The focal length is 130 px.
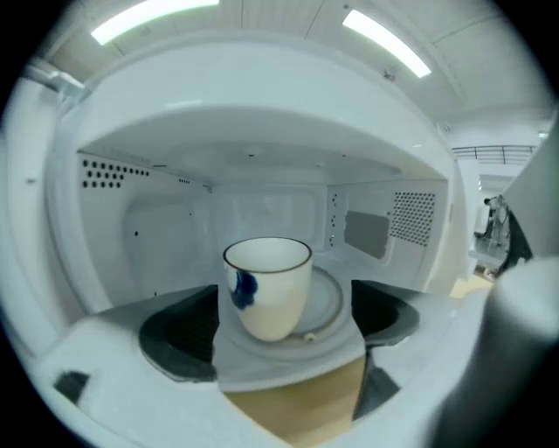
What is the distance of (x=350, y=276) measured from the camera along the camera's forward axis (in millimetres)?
223

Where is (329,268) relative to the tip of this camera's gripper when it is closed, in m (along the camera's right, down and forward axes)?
(0.094, 0.041, 0.151)

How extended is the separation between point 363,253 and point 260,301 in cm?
22.0

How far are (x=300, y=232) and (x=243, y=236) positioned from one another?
0.147 metres

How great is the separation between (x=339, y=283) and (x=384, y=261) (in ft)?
0.284

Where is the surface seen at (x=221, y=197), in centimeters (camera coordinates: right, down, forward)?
(-13.2, -5.7, 27.3)

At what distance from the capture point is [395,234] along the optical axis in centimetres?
15.9

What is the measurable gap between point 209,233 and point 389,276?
33.6 centimetres

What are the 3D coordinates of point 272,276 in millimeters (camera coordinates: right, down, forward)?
(-6, 34, 80)

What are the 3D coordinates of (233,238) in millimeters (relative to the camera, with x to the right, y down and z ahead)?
(-111, 36, 298)

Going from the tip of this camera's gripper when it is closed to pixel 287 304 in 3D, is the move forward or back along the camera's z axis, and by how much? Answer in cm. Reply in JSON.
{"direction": "back", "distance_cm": 2.1}

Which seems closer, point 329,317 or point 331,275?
point 329,317

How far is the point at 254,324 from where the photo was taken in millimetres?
94

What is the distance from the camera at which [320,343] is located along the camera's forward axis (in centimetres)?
11.0

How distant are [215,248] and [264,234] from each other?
118mm

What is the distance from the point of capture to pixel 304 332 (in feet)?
0.409

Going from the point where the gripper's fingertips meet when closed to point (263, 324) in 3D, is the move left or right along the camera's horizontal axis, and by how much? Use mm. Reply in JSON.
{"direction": "left", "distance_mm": 22}

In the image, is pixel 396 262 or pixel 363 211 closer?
pixel 396 262

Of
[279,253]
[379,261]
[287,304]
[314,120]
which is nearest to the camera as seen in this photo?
[314,120]

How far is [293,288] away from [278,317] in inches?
1.14

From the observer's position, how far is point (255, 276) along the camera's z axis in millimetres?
79

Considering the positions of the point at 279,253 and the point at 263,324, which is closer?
the point at 263,324

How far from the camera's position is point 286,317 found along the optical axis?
0.093 metres

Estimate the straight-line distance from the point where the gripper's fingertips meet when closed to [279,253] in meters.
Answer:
0.040

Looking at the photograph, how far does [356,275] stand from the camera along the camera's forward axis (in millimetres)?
223

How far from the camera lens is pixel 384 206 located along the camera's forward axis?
17.7cm

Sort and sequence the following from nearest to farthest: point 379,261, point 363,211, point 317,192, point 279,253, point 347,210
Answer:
point 279,253, point 379,261, point 363,211, point 347,210, point 317,192
